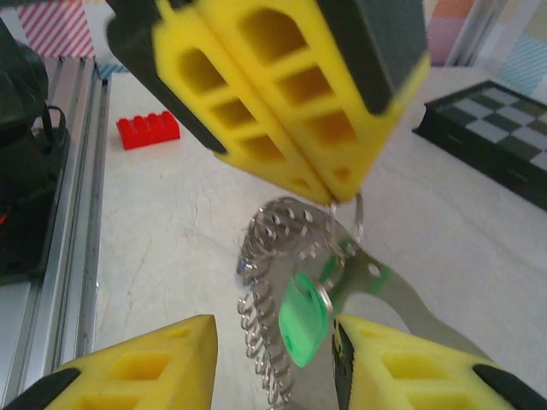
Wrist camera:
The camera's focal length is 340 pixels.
The distance between the camera and the surface at column 70, row 60 comes out to 51 centimetres.
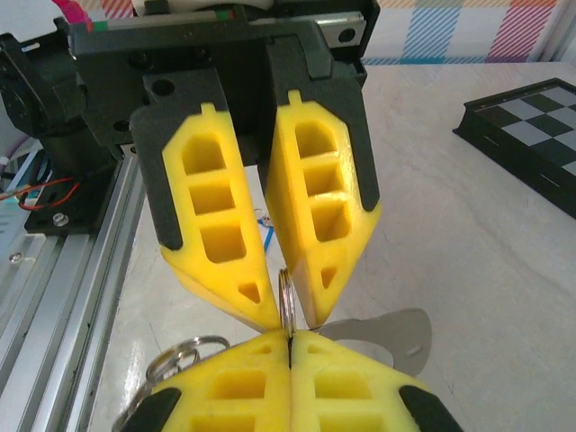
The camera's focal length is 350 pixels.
The distance between the camera and the surface at column 171, row 391 comes out to 6 centimetres.
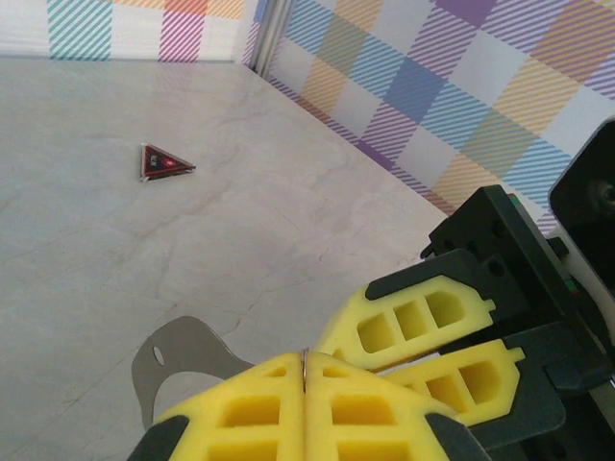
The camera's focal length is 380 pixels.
The distance between the camera and the surface at column 238, row 165 comes out to 50 centimetres.
